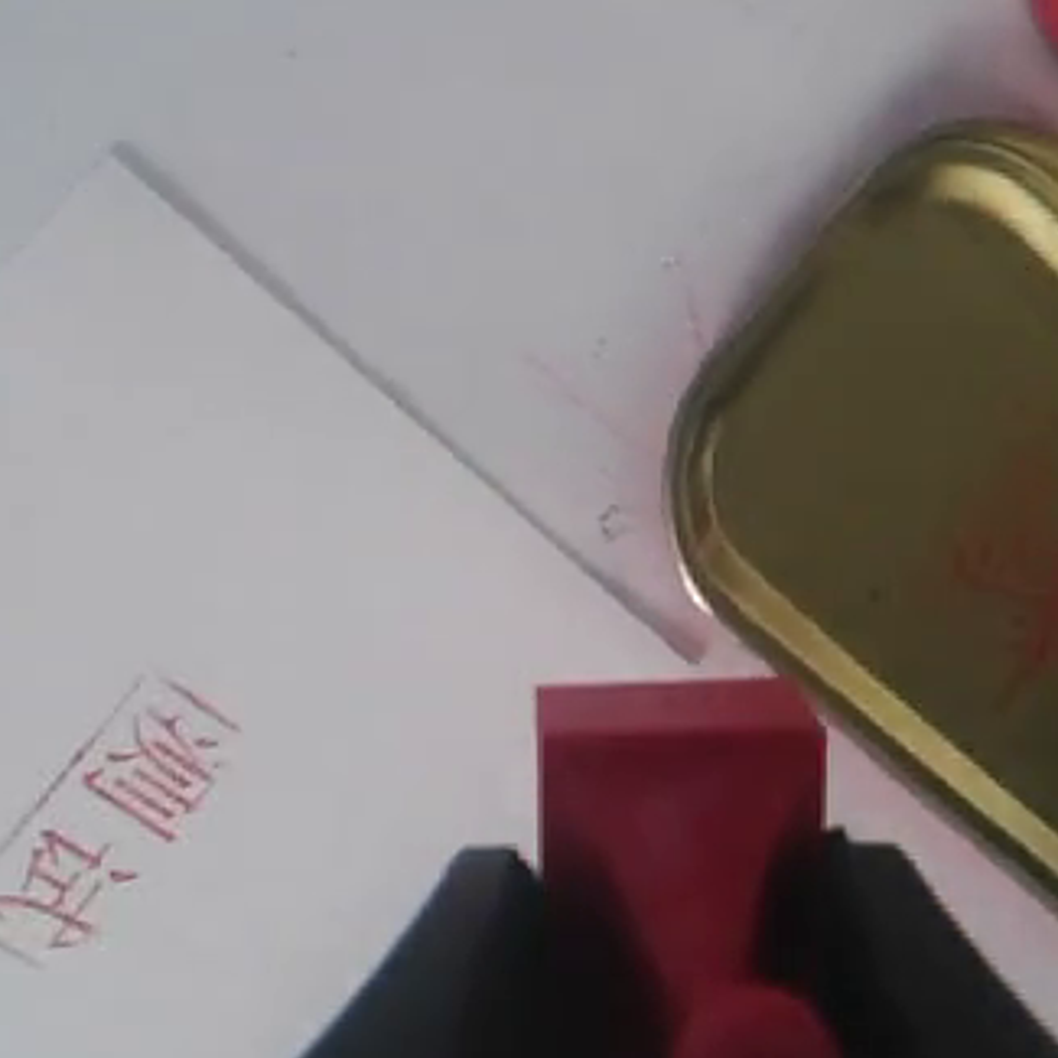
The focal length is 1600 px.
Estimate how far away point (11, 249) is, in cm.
20.8
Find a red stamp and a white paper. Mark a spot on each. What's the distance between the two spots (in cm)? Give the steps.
Red stamp: pixel (115, 812), depth: about 21.9 cm
White paper: pixel (128, 509), depth: about 21.5 cm
Gap in the image plane: about 4.1 cm
Depth gap = 21.9 - 21.5 = 0.4 cm
Distance = sqrt(gap in the image plane^2 + depth gap^2) = sqrt(4.1^2 + 0.4^2) = 4.1 cm
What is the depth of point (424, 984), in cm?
9.3
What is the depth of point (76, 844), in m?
0.218
